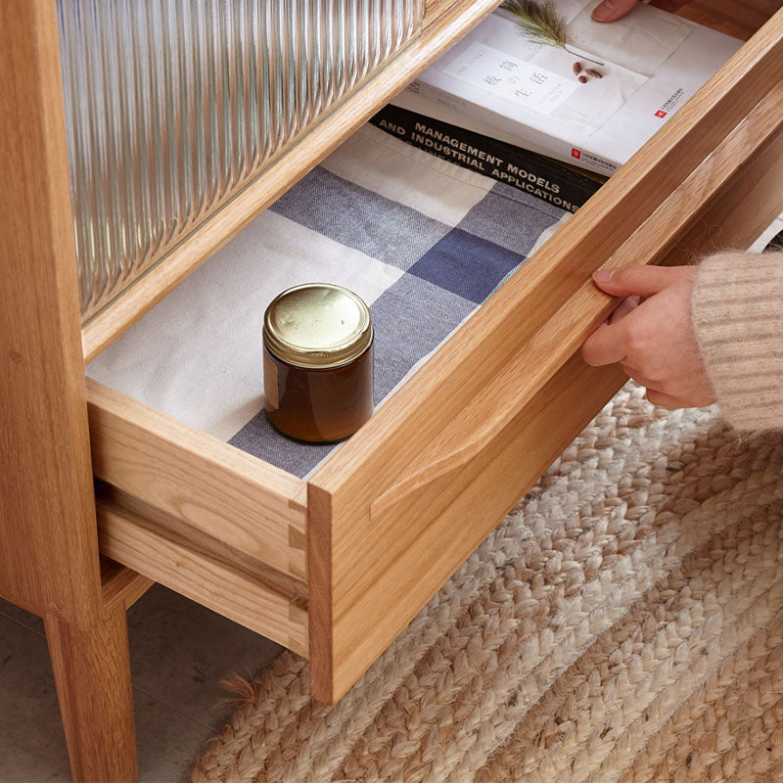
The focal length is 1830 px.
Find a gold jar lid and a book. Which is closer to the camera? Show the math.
Gold jar lid: pixel (317, 326), depth ~ 119.1 cm
Book: pixel (491, 158), depth ~ 144.1 cm
Compare the depths: 119.1 < 144.1
Answer: gold jar lid
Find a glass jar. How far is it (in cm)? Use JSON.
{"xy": [318, 363], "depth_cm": 117.4}
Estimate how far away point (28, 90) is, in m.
0.95
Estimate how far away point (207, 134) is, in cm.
111.5
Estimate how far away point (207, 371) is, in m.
1.26
